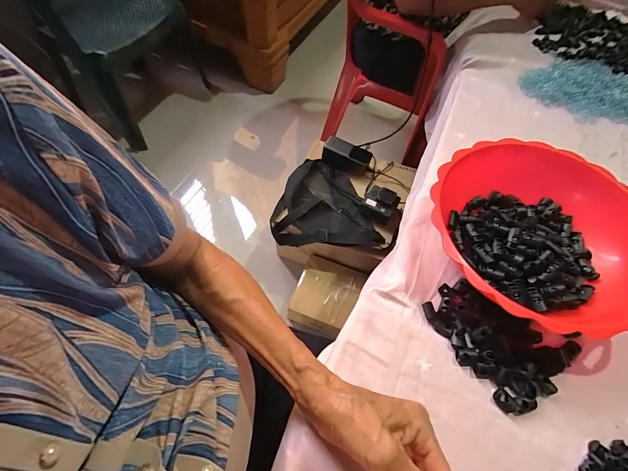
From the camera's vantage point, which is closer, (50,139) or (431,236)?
(50,139)

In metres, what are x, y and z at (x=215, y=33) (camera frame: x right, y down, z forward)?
(-0.377, -0.774, 1.172)

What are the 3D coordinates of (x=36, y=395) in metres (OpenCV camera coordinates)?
(-0.155, 0.089, 0.171)

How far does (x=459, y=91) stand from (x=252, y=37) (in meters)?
0.795

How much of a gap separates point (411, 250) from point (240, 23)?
1.080 metres

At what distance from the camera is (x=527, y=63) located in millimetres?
643

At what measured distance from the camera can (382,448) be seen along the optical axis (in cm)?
21.7

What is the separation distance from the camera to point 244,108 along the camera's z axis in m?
1.391

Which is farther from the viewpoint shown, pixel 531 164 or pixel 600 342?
pixel 531 164

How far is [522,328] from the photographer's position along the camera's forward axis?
0.345 m

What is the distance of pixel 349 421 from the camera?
231mm

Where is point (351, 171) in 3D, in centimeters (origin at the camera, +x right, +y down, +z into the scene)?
(10.4, -18.1, 86.3)

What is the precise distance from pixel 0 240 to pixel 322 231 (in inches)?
23.82

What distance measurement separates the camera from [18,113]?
0.148 m

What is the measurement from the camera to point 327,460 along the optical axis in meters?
0.272

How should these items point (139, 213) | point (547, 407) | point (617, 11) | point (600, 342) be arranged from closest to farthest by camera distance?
1. point (139, 213)
2. point (547, 407)
3. point (600, 342)
4. point (617, 11)

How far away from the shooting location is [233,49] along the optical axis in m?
1.148

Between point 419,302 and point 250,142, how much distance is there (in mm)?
1464

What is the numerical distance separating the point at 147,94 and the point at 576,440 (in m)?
1.557

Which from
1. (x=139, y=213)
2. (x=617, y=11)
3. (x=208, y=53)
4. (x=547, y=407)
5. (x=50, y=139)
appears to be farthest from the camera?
(x=208, y=53)

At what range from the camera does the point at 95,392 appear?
0.201 metres

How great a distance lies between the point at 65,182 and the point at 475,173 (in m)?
0.440

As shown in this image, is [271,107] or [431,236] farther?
[271,107]
